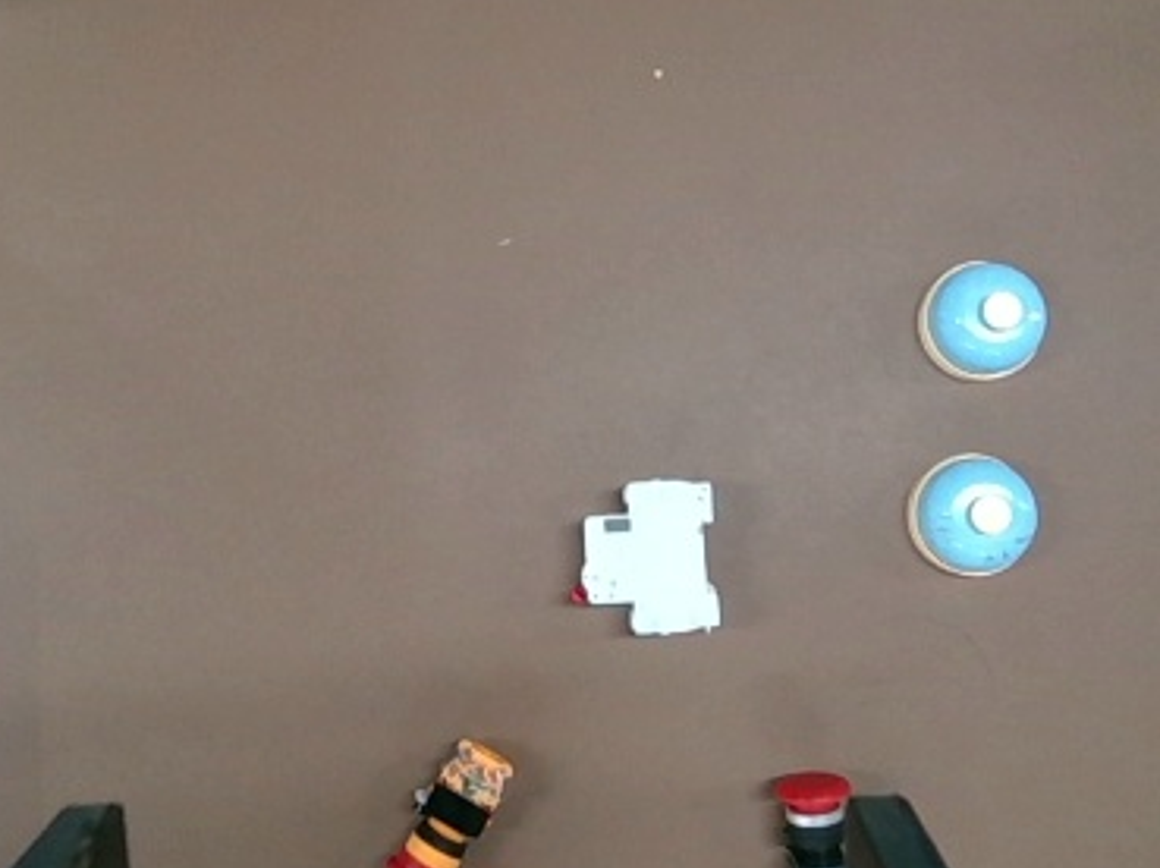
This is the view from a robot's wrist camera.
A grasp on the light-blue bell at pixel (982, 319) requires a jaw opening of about 6.3cm.
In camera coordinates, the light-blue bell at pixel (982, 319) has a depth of 62.8cm.
